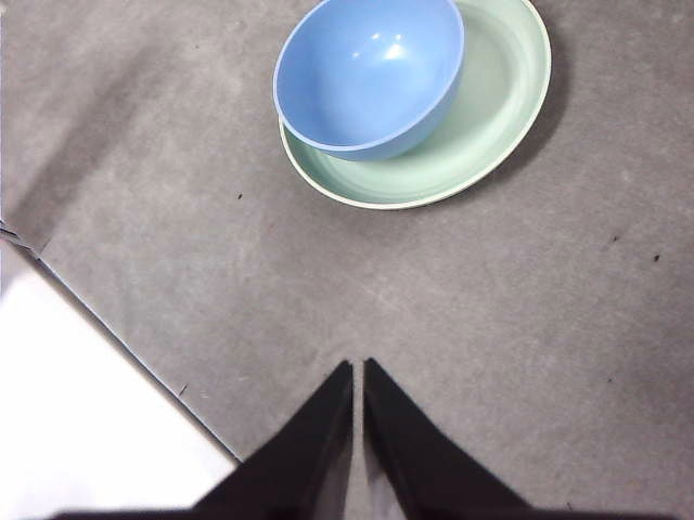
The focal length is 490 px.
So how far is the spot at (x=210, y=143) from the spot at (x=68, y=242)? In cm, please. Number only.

16.4

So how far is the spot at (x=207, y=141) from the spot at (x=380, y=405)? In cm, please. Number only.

39.1

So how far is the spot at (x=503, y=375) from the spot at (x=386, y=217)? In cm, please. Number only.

13.5

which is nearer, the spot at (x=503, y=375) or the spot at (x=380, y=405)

spot at (x=380, y=405)

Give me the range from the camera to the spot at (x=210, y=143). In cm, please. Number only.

43.5

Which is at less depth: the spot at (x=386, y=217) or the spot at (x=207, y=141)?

spot at (x=386, y=217)

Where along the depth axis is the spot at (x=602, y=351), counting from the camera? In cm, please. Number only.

28.1

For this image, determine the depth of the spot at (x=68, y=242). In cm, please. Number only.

45.6

